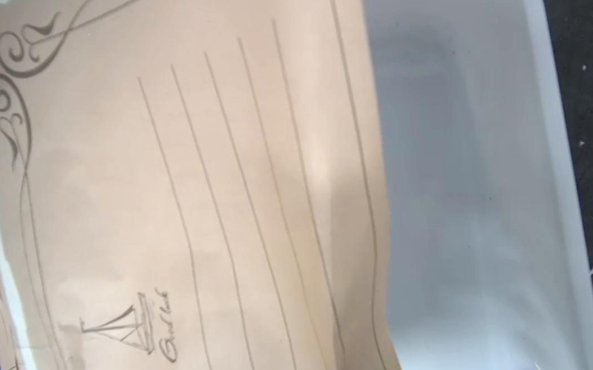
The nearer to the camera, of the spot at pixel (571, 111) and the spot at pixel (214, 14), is the spot at pixel (214, 14).
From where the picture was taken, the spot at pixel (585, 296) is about 16 cm away.
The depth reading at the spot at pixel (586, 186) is 16 cm.
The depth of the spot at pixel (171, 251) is 12 cm.
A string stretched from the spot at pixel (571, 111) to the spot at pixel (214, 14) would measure 17 cm.
